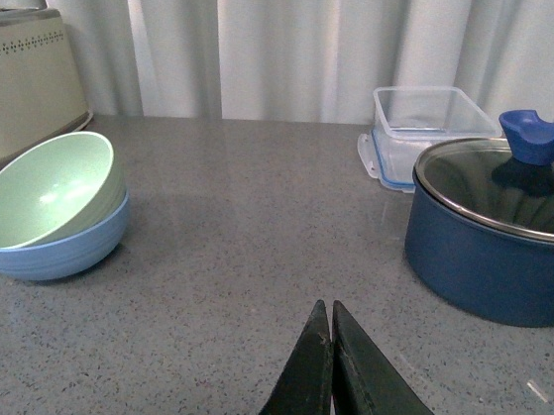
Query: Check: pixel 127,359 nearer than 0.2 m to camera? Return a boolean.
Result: False
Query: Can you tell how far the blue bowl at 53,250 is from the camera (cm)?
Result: Looks like 30.0 cm.
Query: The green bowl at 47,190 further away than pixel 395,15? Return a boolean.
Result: False
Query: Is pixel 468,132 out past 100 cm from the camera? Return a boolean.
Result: False
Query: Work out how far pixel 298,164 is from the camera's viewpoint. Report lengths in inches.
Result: Roughly 21.6 in.
